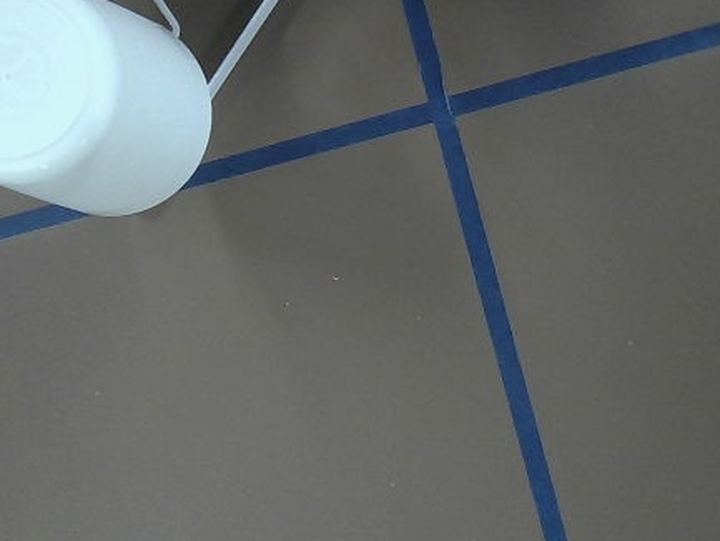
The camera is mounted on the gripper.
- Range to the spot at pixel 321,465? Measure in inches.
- About 14.3 in.
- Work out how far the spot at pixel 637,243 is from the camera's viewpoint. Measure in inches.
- About 14.0 in.
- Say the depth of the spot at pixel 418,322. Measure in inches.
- About 14.2 in.
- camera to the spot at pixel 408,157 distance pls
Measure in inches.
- About 14.0 in.
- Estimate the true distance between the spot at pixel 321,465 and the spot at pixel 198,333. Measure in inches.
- About 3.3 in.
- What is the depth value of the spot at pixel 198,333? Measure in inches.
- About 14.3 in.
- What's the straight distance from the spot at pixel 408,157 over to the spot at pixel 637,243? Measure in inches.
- About 4.3 in.
